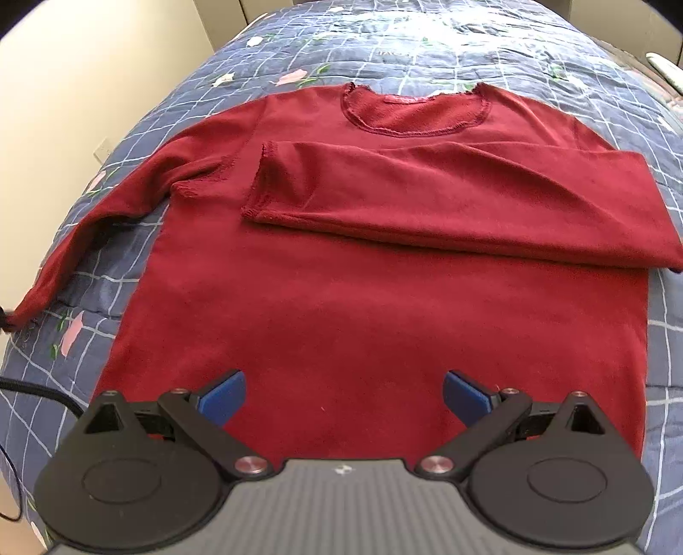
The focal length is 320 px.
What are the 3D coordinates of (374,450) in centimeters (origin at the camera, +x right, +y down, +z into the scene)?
(1.5, 7.8, 14.9)

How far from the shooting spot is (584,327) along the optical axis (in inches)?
5.92

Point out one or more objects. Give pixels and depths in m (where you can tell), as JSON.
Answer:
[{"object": "blue checked quilt", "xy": [128, 141], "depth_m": 0.395}, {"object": "dark red long-sleeved sweater", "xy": [363, 299], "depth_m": 0.190}, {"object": "black cable", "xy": [39, 391]}, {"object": "cream wall", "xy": [86, 64]}]

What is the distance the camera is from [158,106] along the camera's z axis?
45.6 centimetres

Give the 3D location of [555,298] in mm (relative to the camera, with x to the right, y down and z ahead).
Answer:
(128, 0, 163)

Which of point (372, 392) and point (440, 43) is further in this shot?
point (440, 43)

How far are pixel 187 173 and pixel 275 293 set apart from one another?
0.603ft

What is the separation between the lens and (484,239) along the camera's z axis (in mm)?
182

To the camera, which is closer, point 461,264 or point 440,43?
point 461,264

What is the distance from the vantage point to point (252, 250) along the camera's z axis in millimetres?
223

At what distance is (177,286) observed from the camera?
21.8 centimetres

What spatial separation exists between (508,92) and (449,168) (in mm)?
162

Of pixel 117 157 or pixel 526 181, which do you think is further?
pixel 117 157

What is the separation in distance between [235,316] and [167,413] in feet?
0.428

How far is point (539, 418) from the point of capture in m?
0.077

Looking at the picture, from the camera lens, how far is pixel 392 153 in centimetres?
25.2

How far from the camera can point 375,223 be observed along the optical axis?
0.679ft

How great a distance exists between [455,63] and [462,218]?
0.339 meters
